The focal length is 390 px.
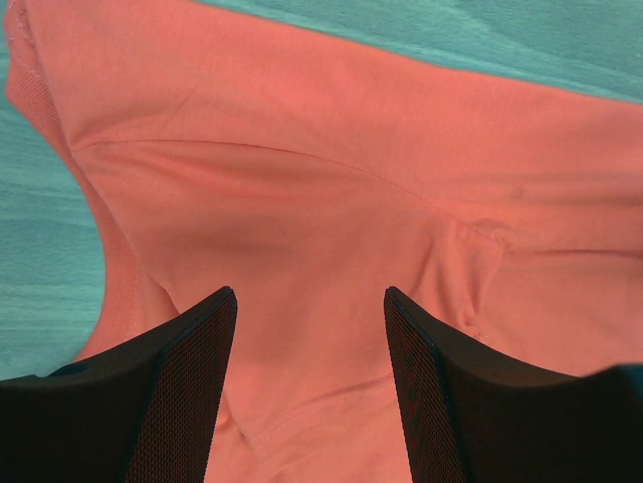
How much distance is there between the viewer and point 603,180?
9.45 inches

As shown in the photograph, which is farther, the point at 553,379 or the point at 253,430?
the point at 253,430

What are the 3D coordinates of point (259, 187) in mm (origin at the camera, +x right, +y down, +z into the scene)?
(-34, -31, 206)

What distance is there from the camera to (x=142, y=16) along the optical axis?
177 mm

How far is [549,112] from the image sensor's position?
0.732 feet

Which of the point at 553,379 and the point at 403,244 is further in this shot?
the point at 403,244

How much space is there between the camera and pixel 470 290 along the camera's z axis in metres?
0.24

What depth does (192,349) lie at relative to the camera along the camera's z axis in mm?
101

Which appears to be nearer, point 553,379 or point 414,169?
point 553,379

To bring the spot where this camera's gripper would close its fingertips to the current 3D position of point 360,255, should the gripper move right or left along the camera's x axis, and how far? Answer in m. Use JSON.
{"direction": "right", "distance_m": 0.026}

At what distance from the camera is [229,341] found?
140 mm

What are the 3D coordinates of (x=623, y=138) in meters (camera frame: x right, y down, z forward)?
(0.181, -0.066, 0.235)

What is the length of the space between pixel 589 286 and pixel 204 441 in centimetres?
25.8

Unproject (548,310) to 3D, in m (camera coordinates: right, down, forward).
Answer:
(0.147, 0.042, 0.257)

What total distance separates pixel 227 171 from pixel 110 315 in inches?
3.91

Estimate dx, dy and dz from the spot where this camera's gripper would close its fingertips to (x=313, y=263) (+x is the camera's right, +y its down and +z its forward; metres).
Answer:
(0.000, -0.007, 0.072)

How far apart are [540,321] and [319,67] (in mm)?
210

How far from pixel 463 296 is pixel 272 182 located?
5.33 inches

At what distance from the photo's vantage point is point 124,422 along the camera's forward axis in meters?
0.07

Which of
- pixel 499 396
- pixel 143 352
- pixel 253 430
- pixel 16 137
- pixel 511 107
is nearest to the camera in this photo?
pixel 499 396

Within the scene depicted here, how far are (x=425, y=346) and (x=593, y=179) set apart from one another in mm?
215

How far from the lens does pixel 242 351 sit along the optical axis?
0.746 ft

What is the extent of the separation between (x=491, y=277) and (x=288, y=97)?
0.16 meters

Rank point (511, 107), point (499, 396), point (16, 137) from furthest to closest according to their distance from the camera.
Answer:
point (511, 107)
point (16, 137)
point (499, 396)

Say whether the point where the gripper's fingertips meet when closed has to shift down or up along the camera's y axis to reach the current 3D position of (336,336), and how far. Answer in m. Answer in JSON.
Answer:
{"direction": "down", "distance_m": 0.037}

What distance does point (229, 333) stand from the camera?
0.458 feet

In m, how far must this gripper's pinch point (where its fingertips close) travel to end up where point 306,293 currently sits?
0.08
